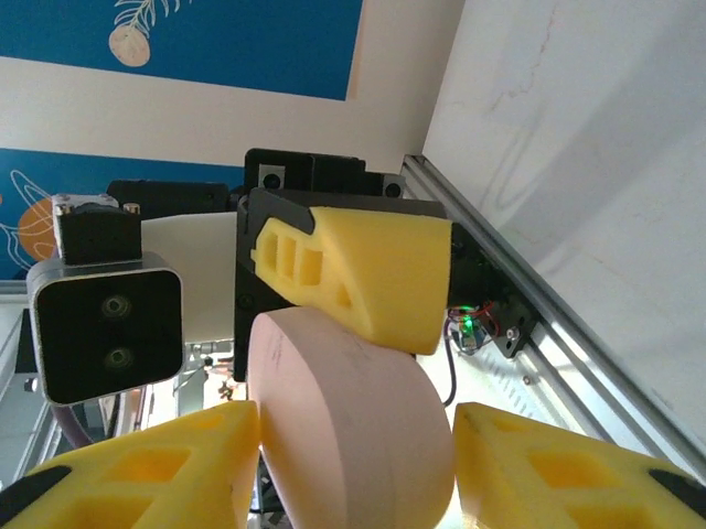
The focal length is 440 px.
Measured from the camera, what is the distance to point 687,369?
0.999 ft

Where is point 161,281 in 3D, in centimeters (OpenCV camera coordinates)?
(-5.8, 0.5, 13.2)

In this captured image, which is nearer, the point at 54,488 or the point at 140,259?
the point at 54,488

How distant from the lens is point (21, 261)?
70.7 cm

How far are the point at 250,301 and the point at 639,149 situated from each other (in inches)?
13.45

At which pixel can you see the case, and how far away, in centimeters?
[353, 430], 7.0 centimeters

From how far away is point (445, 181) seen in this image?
2.088ft

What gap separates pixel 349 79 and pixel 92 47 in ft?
1.154

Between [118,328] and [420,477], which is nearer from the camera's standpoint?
[420,477]

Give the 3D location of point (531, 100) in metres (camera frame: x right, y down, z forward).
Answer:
(0.194, -0.176, 0.463)

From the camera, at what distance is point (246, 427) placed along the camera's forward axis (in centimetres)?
8.0

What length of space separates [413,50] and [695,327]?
21.16 inches

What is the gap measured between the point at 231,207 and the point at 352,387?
0.542 feet

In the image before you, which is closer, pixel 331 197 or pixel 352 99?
pixel 331 197

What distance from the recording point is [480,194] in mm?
550

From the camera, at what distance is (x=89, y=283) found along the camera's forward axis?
123 millimetres

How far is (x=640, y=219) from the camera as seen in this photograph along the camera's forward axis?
0.340 m

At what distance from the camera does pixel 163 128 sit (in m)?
0.640
